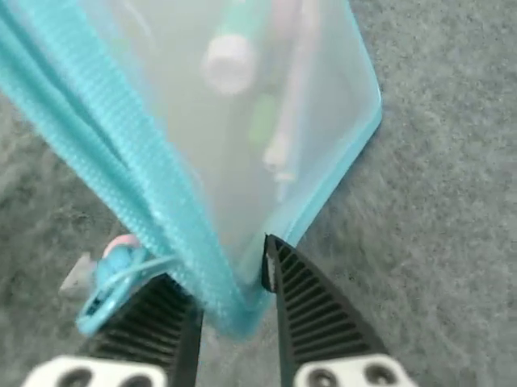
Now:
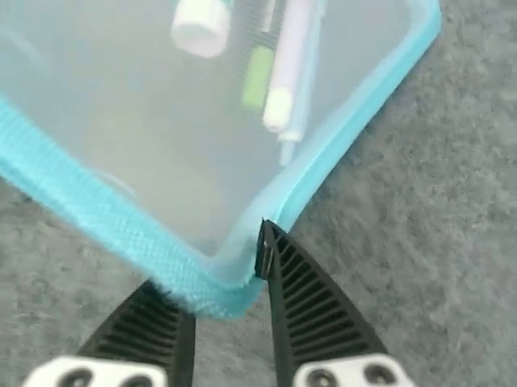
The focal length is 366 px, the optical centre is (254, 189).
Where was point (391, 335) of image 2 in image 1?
out of view
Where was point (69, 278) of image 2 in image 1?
hidden
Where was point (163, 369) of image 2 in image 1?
on the gripper
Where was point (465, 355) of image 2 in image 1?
out of view
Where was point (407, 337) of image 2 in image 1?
out of view
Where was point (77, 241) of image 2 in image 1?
hidden
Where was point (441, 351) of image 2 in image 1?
out of view
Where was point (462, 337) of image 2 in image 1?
out of view
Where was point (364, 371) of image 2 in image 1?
on the gripper
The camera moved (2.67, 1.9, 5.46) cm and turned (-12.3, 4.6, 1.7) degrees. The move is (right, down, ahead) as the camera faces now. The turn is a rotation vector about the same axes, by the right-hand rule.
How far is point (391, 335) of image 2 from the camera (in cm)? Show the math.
Match in image 1: out of view, so can't triangulate
Depth by eye ≈ 18.8 cm
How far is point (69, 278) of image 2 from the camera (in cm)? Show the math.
Match in image 1: hidden, so can't triangulate
Depth by eye ≈ 15.6 cm
